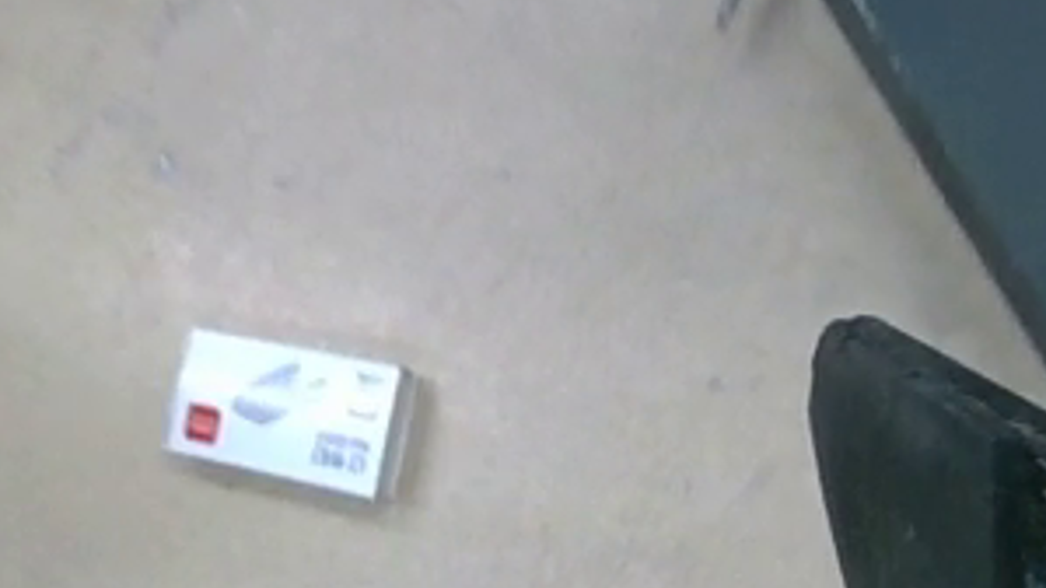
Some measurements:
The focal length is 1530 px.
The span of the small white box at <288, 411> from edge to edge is 31 mm.
